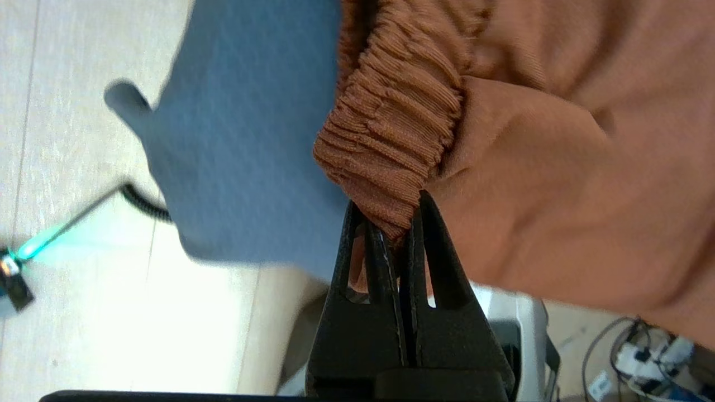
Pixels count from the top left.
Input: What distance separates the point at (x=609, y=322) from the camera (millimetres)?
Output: 1094 millimetres or so.
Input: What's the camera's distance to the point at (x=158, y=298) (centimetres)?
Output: Approximately 68.5 centimetres.
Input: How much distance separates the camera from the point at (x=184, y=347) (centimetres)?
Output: It's roughly 72.1 centimetres from the lens.
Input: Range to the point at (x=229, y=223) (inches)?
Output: It's 7.8 inches away.
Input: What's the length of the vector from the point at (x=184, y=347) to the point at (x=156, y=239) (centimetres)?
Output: I'd say 22.8 centimetres.
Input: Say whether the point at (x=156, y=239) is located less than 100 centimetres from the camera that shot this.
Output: yep
